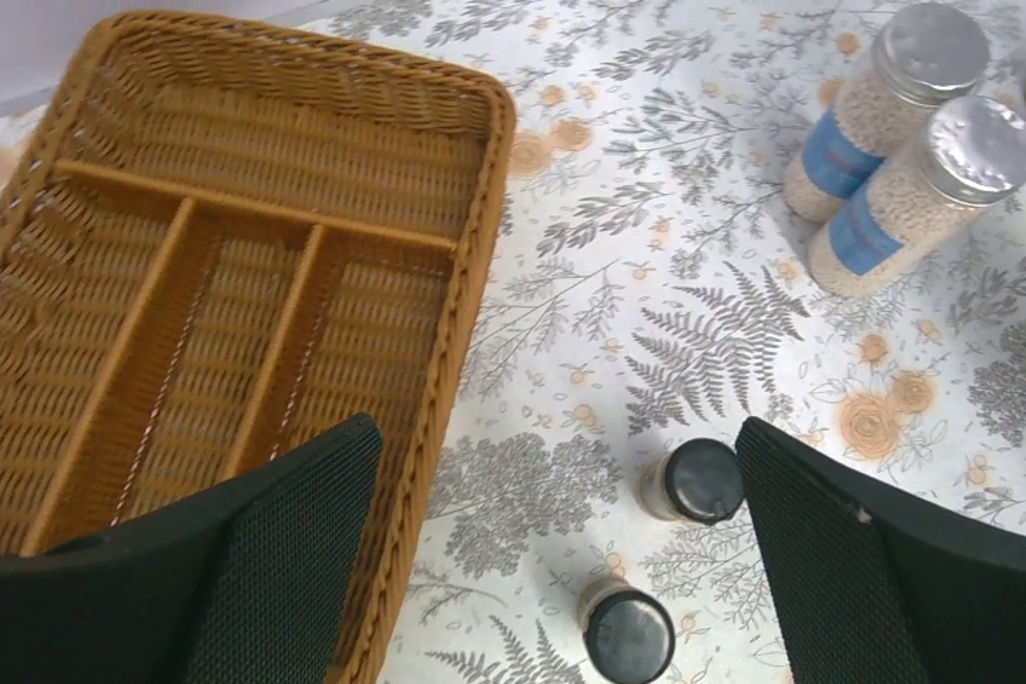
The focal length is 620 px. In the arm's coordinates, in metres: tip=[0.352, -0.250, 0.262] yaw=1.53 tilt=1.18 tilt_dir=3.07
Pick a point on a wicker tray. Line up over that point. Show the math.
Wicker tray: at (227, 262)
Going straight down, the gripper lands at: (541, 497)
Offset right in the picture ≈ -0.217 m
Offset up in the picture ≈ 0.154 m
Picture right, in the arm's axes = (cos(yaw), sin(yaw)) = (cos(1.53), sin(1.53)) = (0.041, 0.999)
Picture up, in the arm's axes = (-sin(yaw), cos(yaw)) = (-0.999, 0.041)
Move = offset right · picture right + offset up · picture up = -0.217 · (0.041, 0.999) + 0.154 · (-0.999, 0.041) = (-0.163, -0.210) m
New position = tip + move = (0.352, -0.250) + (-0.163, -0.210) = (0.189, -0.460) m
Distance to move = √((-0.163)² + (-0.210)²) = 0.266 m
Already lined up (within 0.02 m)? 0.266 ≥ 0.02, so no
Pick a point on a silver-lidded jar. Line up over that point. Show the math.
Silver-lidded jar: at (962, 164)
Going straight down, the gripper lands at: (541, 497)
Offset right in the picture ≈ 0.203 m
Offset up in the picture ≈ 0.149 m
Picture right, in the arm's axes = (cos(yaw), sin(yaw)) = (cos(1.53), sin(1.53)) = (0.041, 0.999)
Picture up, in the arm's axes = (-sin(yaw), cos(yaw)) = (-0.999, 0.041)
Move = offset right · picture right + offset up · picture up = 0.203 · (0.041, 0.999) + 0.149 · (-0.999, 0.041) = (-0.141, 0.209) m
New position = tip + move = (0.352, -0.250) + (-0.141, 0.209) = (0.211, -0.041) m
Distance to move = √((-0.141)² + 0.209²) = 0.252 m
Already lined up (within 0.02 m)? 0.252 ≥ 0.02, so no
